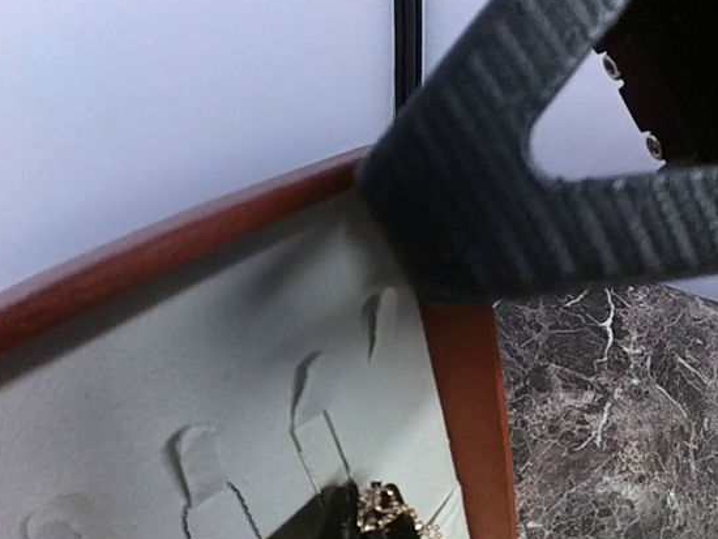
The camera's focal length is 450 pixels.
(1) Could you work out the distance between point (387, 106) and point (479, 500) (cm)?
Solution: around 57.1 cm
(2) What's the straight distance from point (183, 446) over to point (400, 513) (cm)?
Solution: around 4.3 cm
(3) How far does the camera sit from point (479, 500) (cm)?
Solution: around 13.4 cm
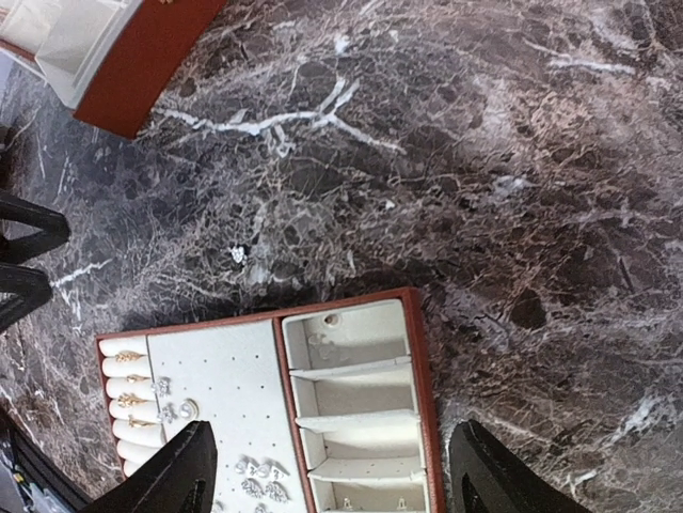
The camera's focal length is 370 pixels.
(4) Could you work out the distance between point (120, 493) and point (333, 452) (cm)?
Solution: around 12.5 cm
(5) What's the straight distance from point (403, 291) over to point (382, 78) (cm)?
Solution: around 11.0 cm
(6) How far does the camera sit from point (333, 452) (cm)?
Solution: around 16.2 cm
